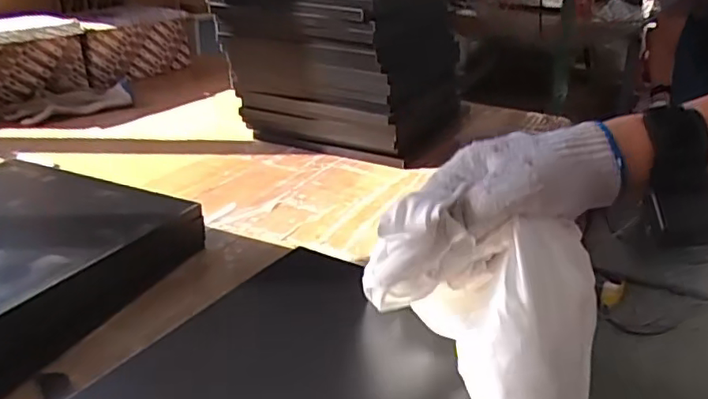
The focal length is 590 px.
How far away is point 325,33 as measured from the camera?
0.75 m

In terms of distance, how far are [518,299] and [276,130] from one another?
0.57 metres

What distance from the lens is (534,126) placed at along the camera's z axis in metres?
1.06

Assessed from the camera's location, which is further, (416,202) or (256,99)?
(256,99)

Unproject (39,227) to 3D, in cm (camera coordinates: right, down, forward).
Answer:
(-25.0, 2.2, 50.3)

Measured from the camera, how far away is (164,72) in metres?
1.24

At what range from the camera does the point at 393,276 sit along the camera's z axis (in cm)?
34.3

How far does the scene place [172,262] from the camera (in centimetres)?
54.0

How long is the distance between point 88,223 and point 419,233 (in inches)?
12.09

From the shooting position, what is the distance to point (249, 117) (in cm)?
86.3

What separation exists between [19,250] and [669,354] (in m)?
1.69

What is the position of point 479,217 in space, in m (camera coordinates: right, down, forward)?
(0.076, 0.011, 0.350)

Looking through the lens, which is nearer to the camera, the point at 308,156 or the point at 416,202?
the point at 416,202

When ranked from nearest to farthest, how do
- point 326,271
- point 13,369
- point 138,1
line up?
point 13,369
point 326,271
point 138,1

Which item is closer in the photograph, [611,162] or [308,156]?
[611,162]

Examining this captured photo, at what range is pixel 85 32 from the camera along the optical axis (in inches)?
41.39

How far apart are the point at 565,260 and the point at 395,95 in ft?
1.40

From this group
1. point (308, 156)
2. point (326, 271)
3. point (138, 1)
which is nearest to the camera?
point (326, 271)

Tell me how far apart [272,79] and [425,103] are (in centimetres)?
21.3

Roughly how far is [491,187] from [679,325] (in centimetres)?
177.9

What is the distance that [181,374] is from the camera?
39.1 cm

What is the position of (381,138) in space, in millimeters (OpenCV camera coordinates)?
(38, -79, 764)

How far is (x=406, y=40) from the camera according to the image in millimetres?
787
